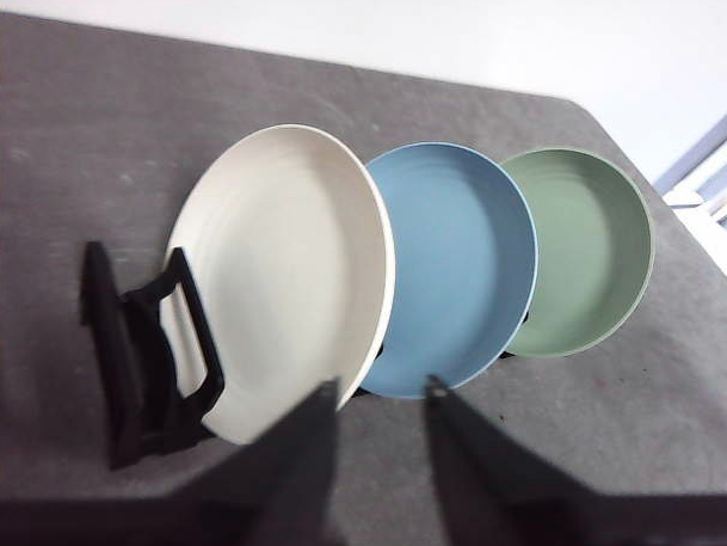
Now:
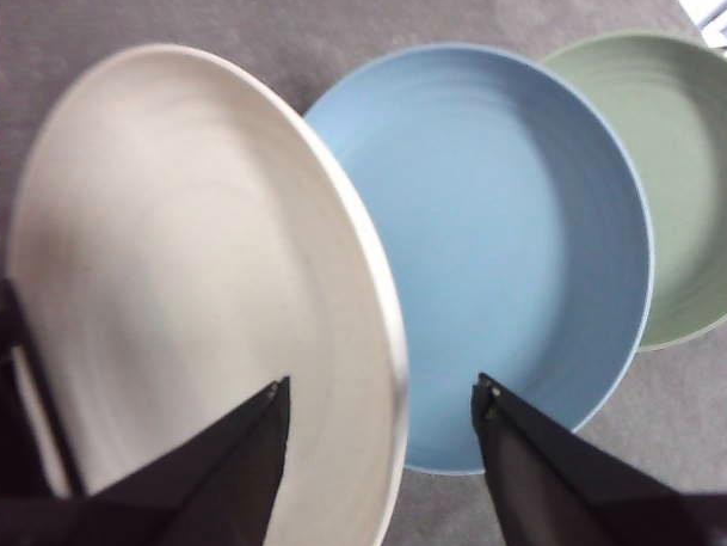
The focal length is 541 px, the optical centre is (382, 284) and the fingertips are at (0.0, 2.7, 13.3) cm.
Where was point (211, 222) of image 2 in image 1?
[292, 225]
